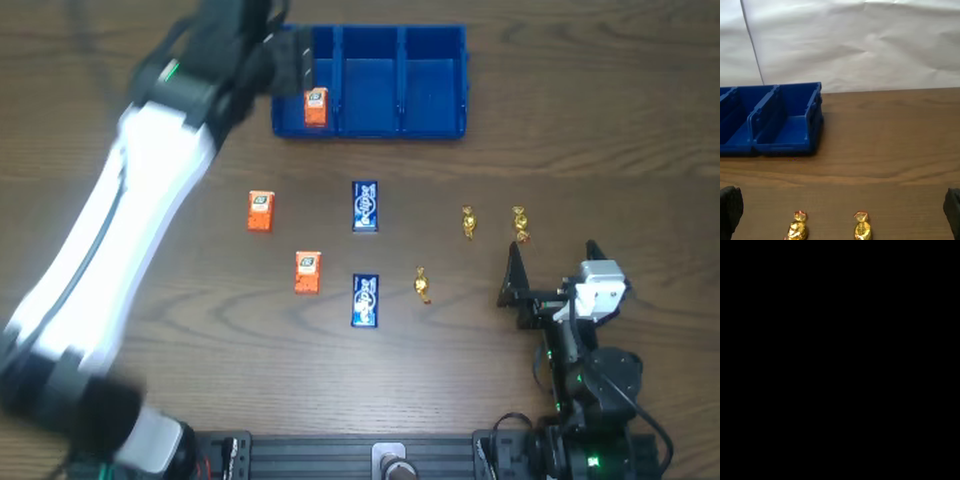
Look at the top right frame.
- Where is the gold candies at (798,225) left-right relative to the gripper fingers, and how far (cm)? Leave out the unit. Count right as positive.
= -5.8
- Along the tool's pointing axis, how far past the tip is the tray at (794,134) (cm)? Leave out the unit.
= 30.9
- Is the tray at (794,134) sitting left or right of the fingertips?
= left
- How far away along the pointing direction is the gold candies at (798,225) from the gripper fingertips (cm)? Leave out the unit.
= 9.4
